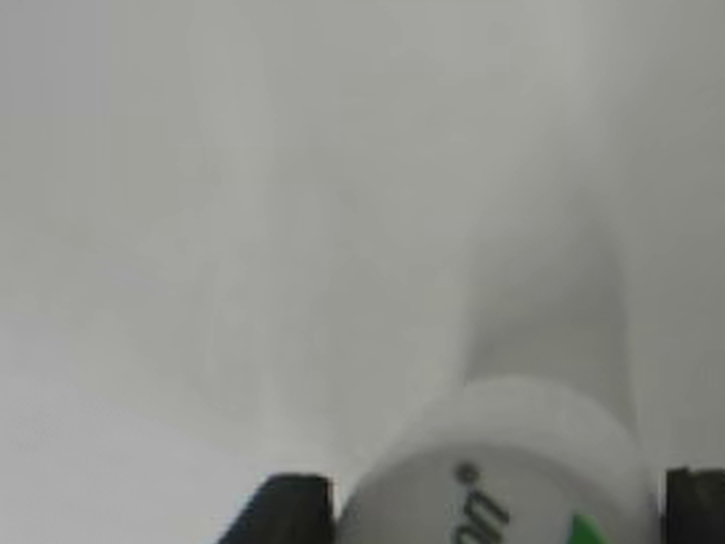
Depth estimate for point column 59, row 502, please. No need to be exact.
0.15m
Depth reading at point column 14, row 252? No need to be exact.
0.14m
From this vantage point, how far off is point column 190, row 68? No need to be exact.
0.13m
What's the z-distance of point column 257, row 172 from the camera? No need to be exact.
0.13m
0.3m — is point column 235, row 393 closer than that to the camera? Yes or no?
Yes
